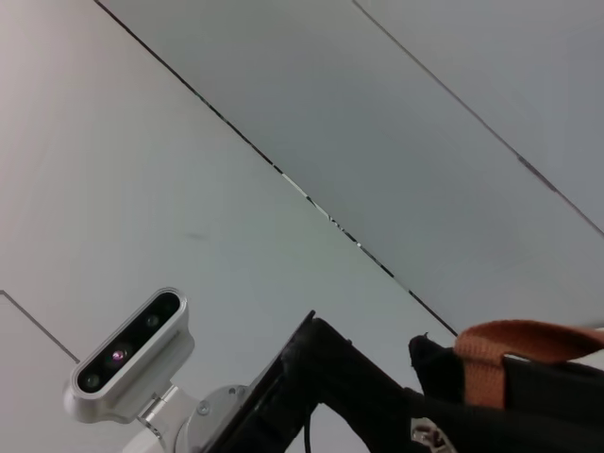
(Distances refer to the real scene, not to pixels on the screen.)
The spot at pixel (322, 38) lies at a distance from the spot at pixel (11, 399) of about 64 cm.
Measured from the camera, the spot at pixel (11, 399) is 80 cm away.
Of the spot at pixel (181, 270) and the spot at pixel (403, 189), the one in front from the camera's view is the spot at pixel (403, 189).
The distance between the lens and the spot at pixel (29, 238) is 86 cm.
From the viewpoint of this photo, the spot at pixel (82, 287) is 86 cm away.
